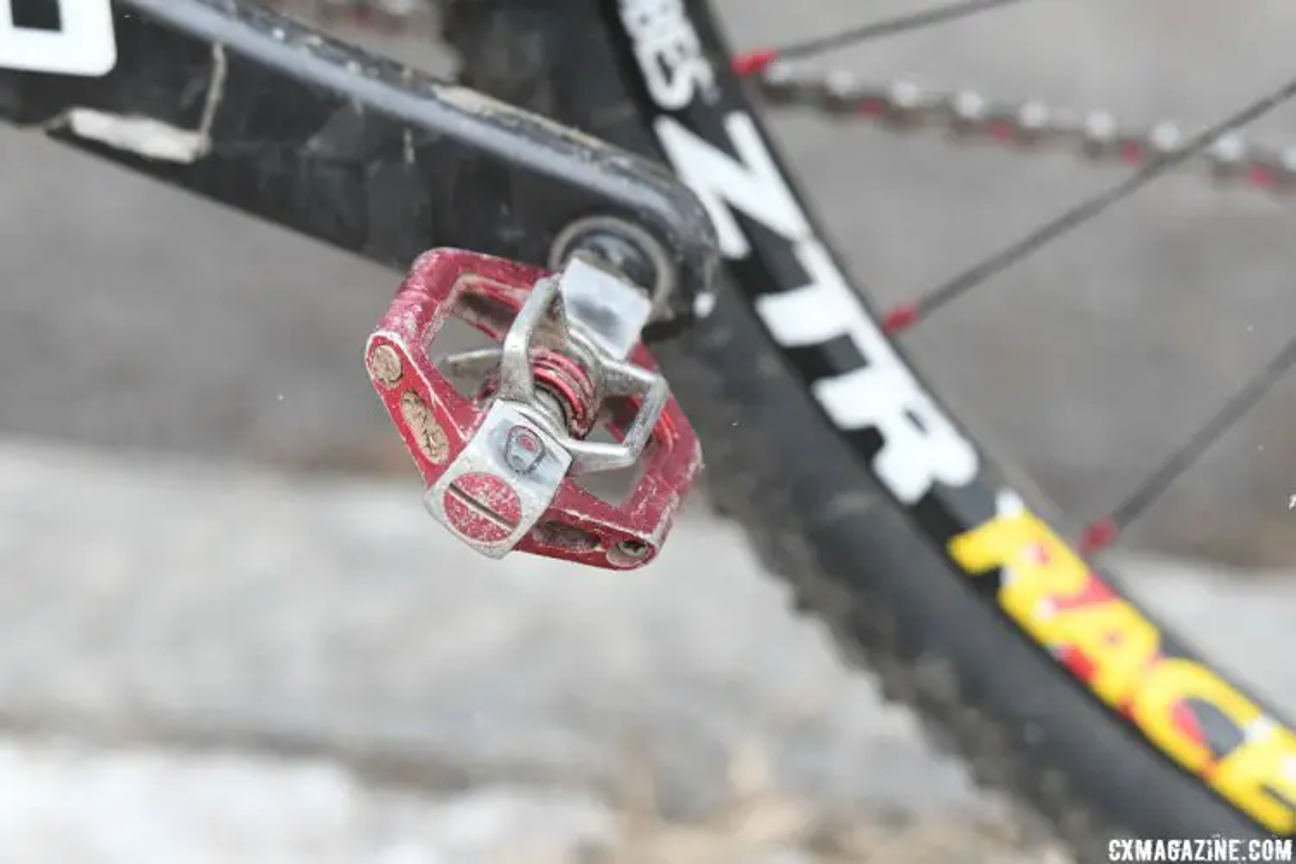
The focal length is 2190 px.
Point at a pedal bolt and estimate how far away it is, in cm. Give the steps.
Pixel: (482, 507)
Opposite edges: (446, 491), (517, 522)
Apparent size = sqrt((517 - 446)**2 + (522 - 491)**2) = 77 px
Actual size ~ 1.5 cm
Distance = focal length * actual size / apparent size = 2190 * 1.5 / 77 = 42.7 cm
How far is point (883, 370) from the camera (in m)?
0.570
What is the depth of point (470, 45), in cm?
53.3
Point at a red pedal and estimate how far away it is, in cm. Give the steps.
Pixel: (533, 408)
Opposite edges: (412, 270), (660, 546)
Apparent size = sqrt((660 - 412)**2 + (546 - 270)**2) = 371 px
Actual size ~ 7.6 cm
Distance = focal length * actual size / apparent size = 2190 * 7.6 / 371 = 44.9 cm
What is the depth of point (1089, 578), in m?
0.576
